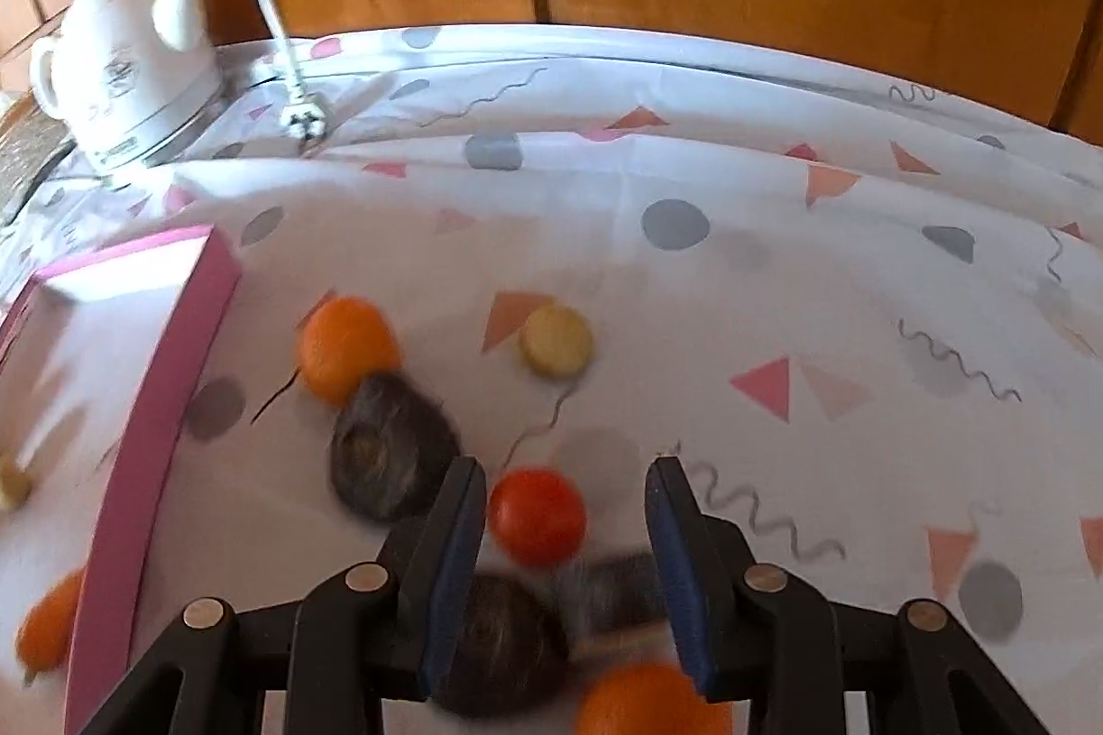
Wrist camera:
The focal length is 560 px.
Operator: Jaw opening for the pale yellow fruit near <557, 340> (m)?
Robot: It's about 0.028 meters across.
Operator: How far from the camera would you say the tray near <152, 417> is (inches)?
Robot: I'd say 6.8 inches.
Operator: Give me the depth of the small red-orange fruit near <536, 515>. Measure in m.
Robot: Approximately 0.150 meters.
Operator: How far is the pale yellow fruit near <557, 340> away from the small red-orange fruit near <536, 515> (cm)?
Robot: roughly 6.7 centimeters
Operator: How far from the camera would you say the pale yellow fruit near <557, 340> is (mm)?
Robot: It's 196 millimeters away.
